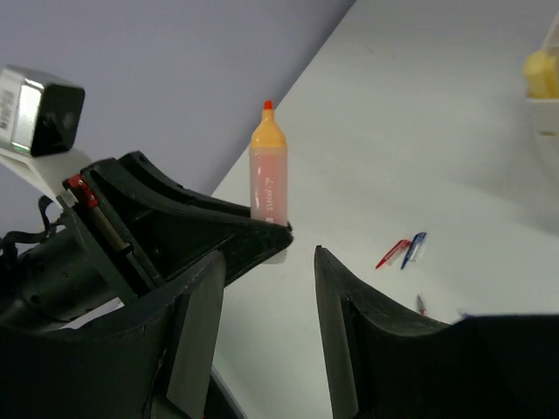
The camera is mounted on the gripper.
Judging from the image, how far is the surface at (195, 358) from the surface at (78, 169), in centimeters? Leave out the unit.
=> 16.2
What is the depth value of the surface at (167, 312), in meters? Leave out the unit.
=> 0.082
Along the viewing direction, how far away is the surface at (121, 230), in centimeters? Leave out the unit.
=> 18.9
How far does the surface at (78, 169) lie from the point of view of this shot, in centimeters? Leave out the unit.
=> 20.9
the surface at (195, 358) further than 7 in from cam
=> nope
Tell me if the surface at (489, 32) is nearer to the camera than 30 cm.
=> nope
